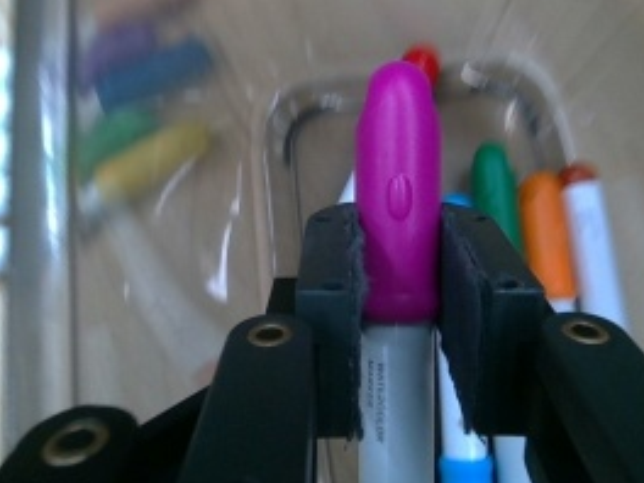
**Does the magenta-capped marker seen at [398, 125] measure less than 0.028 m from side to side?**
yes

**Give me the depth of the magenta-capped marker seen at [398, 125]. No need to be exact. Tell me briefly.**
The z-distance from the camera to the magenta-capped marker seen at [398, 125] is 0.11 m.

